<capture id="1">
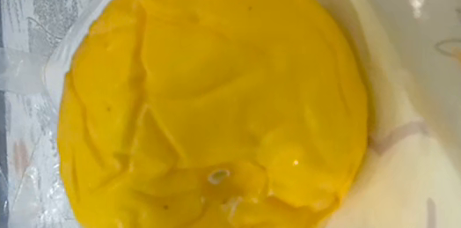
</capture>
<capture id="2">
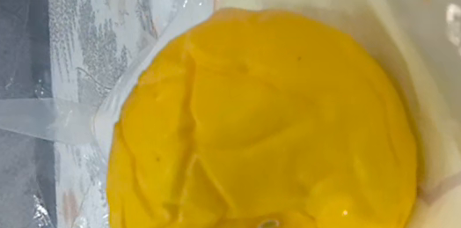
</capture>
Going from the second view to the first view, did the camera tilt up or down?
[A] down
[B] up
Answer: A
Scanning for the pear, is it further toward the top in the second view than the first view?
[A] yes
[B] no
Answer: B
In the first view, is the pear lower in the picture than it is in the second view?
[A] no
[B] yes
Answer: A
